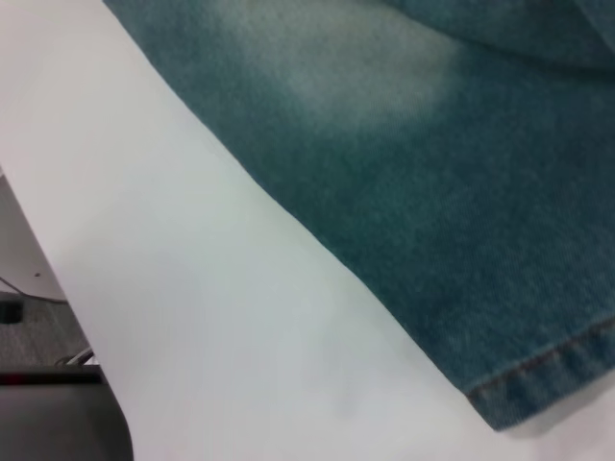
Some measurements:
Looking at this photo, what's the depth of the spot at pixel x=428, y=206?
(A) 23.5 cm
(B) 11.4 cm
A
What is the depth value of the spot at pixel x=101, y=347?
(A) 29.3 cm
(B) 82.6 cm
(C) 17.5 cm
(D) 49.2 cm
A
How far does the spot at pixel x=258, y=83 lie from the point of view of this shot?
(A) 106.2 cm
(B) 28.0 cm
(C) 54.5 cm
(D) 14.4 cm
B
